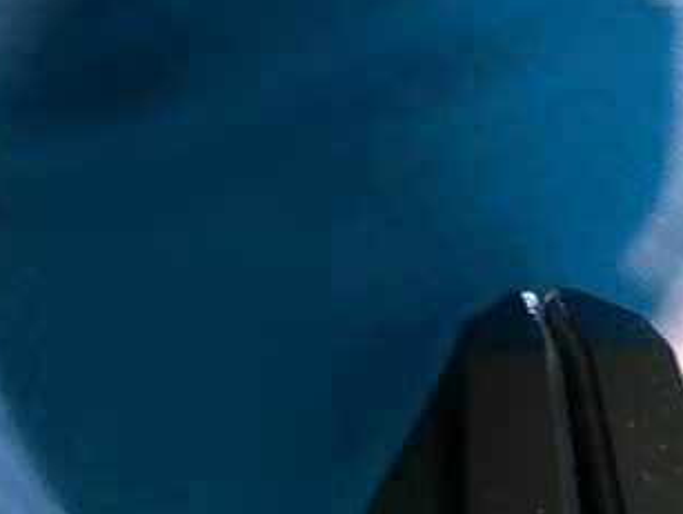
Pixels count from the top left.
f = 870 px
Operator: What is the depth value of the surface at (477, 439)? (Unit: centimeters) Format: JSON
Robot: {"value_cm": 6.6}
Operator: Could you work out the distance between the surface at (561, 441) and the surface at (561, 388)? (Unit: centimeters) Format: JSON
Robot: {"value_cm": 0.7}
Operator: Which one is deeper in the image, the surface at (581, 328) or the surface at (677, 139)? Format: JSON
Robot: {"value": "surface at (677, 139)"}
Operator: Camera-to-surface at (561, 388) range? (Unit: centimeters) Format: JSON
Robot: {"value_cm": 7.3}
